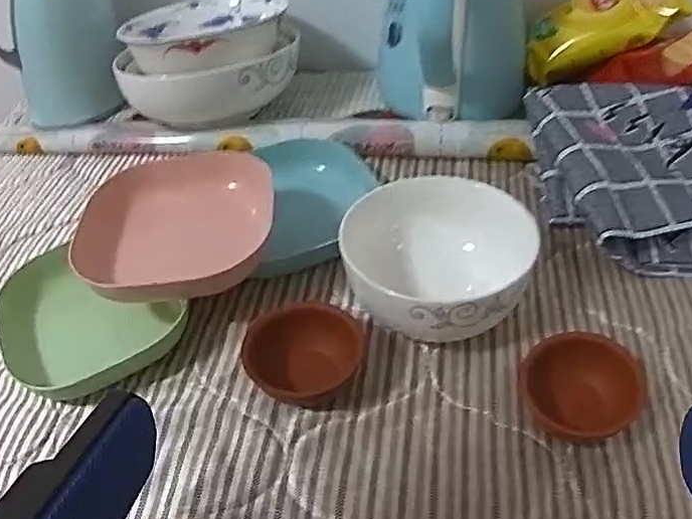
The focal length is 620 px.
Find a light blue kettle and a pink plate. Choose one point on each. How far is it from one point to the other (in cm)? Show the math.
Light blue kettle: at (454, 14), depth ≈ 47.0 cm
Pink plate: at (174, 227), depth ≈ 42.9 cm
Gap across the image ≈ 26.6 cm
Depth gap = 47.0 − 42.9 = 4.1 cm
Total distance = √(gap across the image² + depth gap²) = √(26.6² + 4.1²) = 26.9 cm
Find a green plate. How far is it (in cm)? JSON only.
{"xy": [67, 341], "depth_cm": 37.9}
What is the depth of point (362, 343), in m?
0.35
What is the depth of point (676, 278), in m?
0.43
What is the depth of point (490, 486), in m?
0.31
